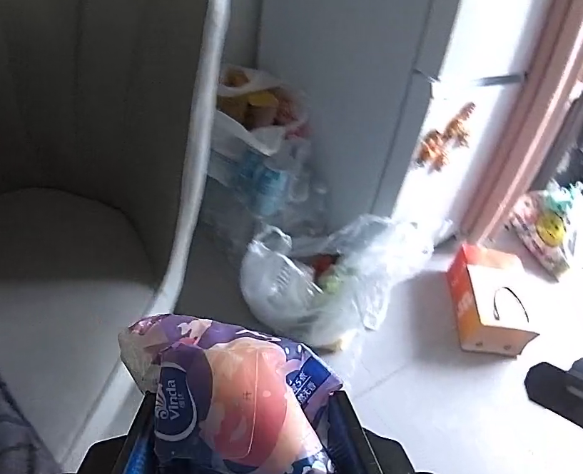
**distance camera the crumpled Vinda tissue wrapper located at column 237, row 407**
0.086 m

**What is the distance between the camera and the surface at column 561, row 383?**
0.145 m

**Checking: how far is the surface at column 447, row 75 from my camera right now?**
0.729 m

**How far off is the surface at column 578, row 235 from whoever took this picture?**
1.293 m

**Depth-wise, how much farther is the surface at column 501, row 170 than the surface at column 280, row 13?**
0.148 m

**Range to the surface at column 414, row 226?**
0.782 m

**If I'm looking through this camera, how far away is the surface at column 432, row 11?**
0.665 m

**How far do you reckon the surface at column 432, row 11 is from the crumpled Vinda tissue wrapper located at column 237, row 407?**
0.768 m

